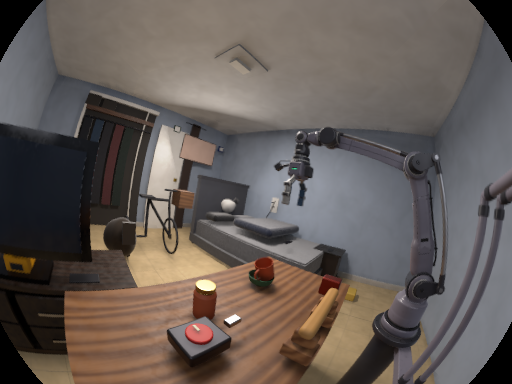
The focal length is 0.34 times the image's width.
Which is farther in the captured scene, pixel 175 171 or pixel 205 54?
pixel 175 171

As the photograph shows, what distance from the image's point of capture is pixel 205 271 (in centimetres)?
214.3

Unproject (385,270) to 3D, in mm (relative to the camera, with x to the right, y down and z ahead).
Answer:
(2193, 1329, 2139)

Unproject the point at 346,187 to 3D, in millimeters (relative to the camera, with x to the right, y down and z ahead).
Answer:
(1610, -80, 2791)

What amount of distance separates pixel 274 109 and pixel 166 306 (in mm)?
3112

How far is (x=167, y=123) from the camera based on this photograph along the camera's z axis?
11.161 feet

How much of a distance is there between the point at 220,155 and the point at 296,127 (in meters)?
2.339

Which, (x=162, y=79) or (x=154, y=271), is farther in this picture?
(x=162, y=79)

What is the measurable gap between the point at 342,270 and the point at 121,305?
10.470ft

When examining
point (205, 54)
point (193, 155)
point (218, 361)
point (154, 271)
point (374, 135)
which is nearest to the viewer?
point (218, 361)

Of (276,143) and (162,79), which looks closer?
(162,79)

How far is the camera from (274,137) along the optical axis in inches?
152.33

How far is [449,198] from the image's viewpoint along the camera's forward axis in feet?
3.991

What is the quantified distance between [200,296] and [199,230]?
2751 millimetres

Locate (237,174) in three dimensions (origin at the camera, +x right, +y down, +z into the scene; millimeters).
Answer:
(-479, -454, 4450)

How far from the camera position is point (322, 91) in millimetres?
1969

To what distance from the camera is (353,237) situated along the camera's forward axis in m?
2.603

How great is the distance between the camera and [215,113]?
3.417 metres

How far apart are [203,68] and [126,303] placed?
8.332 ft

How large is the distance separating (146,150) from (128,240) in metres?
2.341

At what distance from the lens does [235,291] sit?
2.171 feet

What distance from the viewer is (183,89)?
2447 mm

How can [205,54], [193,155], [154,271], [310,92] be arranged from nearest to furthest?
[205,54] < [154,271] < [310,92] < [193,155]
